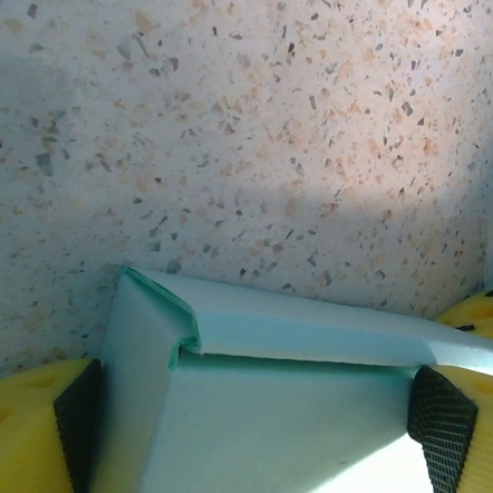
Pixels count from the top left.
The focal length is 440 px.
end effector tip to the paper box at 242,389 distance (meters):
0.023
